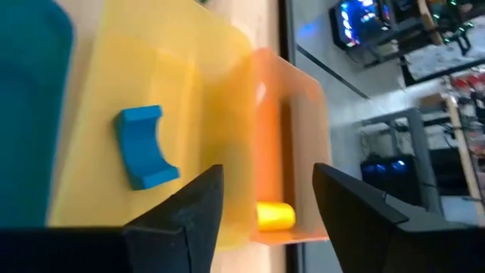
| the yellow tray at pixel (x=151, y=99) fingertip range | 6.2 in |
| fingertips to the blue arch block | 4.9 in |
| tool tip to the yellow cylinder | 6.5 in |
